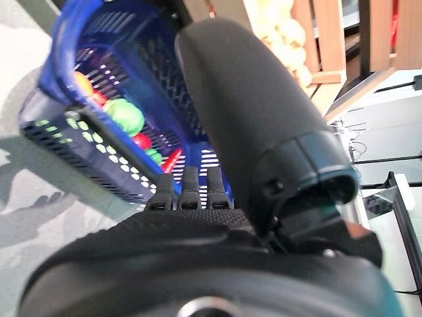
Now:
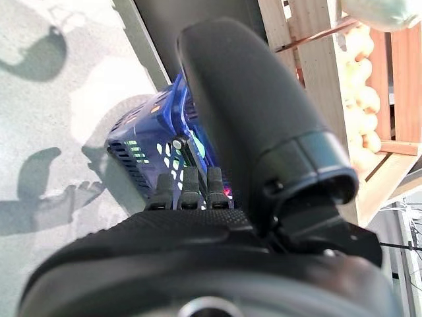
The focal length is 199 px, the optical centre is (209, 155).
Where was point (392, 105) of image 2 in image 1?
[317, 38]
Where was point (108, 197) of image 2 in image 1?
[45, 187]
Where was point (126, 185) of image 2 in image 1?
[63, 170]
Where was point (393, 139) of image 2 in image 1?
[321, 70]
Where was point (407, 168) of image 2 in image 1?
[334, 95]
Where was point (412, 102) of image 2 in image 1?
[333, 30]
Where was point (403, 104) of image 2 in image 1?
[326, 32]
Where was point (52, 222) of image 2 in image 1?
out of view
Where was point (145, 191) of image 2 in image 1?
[85, 171]
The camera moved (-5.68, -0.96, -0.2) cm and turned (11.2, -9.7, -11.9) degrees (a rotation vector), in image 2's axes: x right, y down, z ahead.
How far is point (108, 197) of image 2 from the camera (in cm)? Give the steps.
Same point in image 1: (45, 187)
Lens distortion: small
Corrected for the turn = (45, 187) rotated by (-11.2, 9.7, 11.9) degrees = (84, 193)
Disparity in x = 84 - 108 = -24 px
Pixels from centre = 84 - 209 = -125 px
Depth = (focal length · move right - pixels from centre · move ahead) / disparity = (199 · (-5.68) - (-125) · (-0.2)) / (-24) = (-1130.32 - 25) / (-24) = -1155.32 / (-24) = 48.1 cm
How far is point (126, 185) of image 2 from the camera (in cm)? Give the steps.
Same point in image 1: (63, 170)
Lens distortion: small
Corrected for the turn = (63, 170) rotated by (-11.2, 9.7, 11.9) degrees = (104, 181)
Disparity in x = 104 - 126 = -22 px
Pixels from centre = 104 - 209 = -105 px
Depth = (focal length · move right - pixels from centre · move ahead) / disparity = (199 · (-5.68) - (-105) · (-0.2)) / (-22) = (-1130.32 - 21) / (-22) = -1151.32 / (-22) = 52.3 cm
